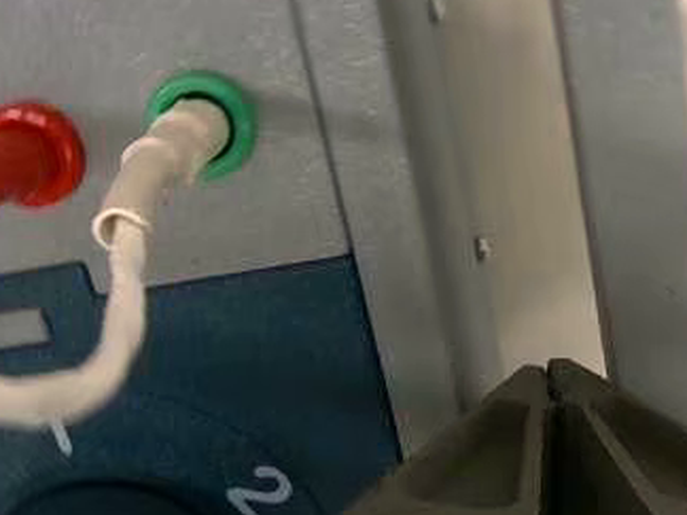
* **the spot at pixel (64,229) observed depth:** 131 millimetres
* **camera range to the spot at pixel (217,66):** 118 millimetres
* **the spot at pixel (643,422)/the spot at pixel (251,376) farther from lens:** The spot at pixel (251,376)
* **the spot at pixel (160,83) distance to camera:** 121 millimetres
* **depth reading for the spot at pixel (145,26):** 119 millimetres
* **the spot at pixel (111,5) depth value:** 119 millimetres
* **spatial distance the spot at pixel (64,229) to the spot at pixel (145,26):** 31 millimetres
